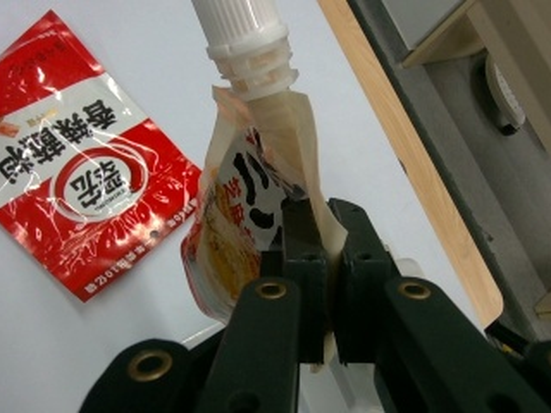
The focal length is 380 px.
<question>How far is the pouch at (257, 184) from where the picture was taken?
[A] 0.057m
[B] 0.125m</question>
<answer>B</answer>
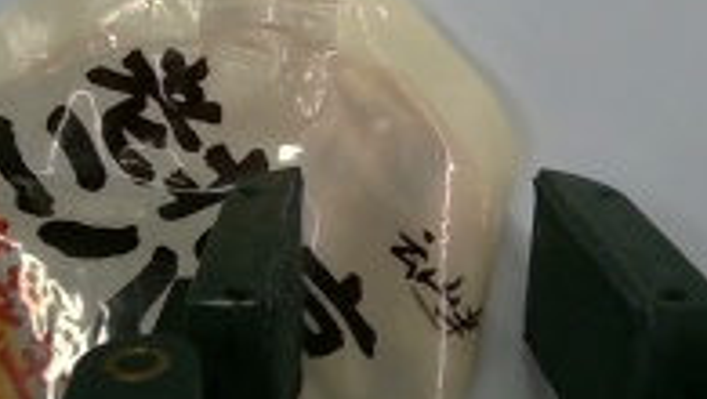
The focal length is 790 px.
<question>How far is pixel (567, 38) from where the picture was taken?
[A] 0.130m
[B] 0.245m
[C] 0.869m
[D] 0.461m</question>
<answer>A</answer>
